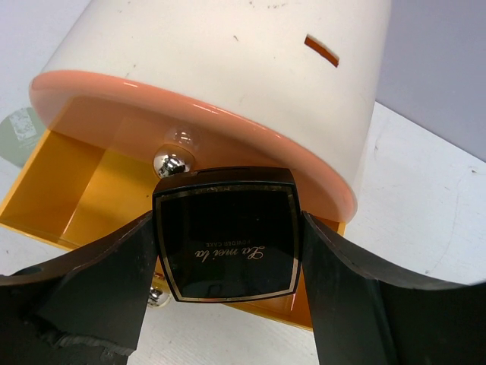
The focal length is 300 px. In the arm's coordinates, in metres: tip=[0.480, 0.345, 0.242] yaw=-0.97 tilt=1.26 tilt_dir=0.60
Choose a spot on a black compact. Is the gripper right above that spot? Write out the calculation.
Black compact: pixel (226, 234)
Spot straight below the gripper: (230, 220)
Offset right in the image ~ -0.001 m
Offset up in the image ~ -0.010 m
Image right, in the arm's axes = (cos(yaw), sin(yaw)) = (cos(-0.97), sin(-0.97)) = (0.565, -0.825)
Image up, in the arm's axes = (-sin(yaw), cos(yaw)) = (0.825, 0.565)
Move = offset right * image right + offset up * image up = -0.001 * (0.565, -0.825) + (-0.010) * (0.825, 0.565) = (-0.009, -0.005) m
Target = tip + move = (0.480, 0.345) + (-0.009, -0.005) = (0.471, 0.340) m
Distance to move = sqrt((-0.009)**2 + (-0.005)**2) = 0.010 m
Lined up (within 0.02 m)? 0.010 < 0.02, so yes
